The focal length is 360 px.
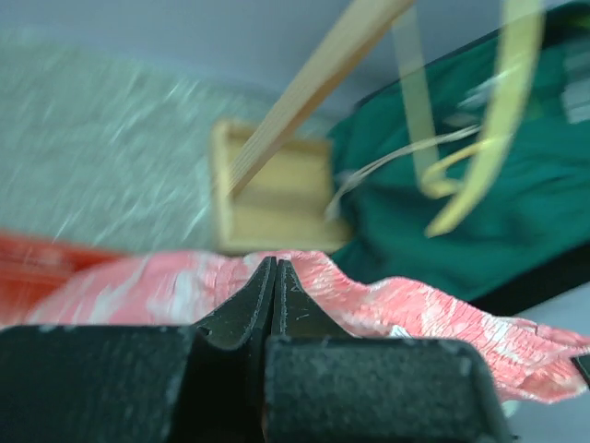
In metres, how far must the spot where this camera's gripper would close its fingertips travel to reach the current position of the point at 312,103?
0.29

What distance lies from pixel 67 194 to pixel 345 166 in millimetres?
467

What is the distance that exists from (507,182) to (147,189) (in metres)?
0.50

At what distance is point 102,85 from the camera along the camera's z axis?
599 mm

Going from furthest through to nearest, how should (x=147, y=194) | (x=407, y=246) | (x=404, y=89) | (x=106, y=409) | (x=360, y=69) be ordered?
(x=360, y=69), (x=404, y=89), (x=147, y=194), (x=407, y=246), (x=106, y=409)

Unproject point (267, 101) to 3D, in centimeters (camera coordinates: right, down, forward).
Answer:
(-5.6, -26.3, 77.8)

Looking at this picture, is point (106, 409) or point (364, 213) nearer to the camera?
point (106, 409)

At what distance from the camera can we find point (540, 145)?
36.9cm

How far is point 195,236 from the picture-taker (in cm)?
58.4

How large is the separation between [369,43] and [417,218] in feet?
0.76

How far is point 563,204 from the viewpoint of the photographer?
341 mm

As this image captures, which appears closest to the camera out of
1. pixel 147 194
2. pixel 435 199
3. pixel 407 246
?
pixel 435 199

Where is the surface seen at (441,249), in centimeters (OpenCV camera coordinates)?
(17.9, 3.1, 43.7)

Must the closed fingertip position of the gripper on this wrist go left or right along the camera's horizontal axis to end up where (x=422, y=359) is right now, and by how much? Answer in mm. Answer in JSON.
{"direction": "right", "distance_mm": 17}

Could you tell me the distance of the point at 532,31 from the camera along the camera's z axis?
0.825 feet

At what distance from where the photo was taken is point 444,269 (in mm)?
426

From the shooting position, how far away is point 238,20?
2.006 ft

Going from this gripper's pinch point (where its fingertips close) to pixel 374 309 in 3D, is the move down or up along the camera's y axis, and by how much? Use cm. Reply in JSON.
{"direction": "down", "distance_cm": 2.9}

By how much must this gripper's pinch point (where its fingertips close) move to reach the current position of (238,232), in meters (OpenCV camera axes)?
(-0.089, -0.004, 0.470)

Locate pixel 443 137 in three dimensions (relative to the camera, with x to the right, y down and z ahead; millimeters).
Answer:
(203, -116, 485)

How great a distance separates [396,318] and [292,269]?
0.304ft

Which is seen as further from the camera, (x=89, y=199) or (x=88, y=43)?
(x=88, y=43)

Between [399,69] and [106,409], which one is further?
[399,69]

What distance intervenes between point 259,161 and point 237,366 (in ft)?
1.55

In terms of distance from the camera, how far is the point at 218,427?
0.175ft

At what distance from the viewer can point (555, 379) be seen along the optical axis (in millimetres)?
258

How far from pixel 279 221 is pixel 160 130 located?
0.860ft
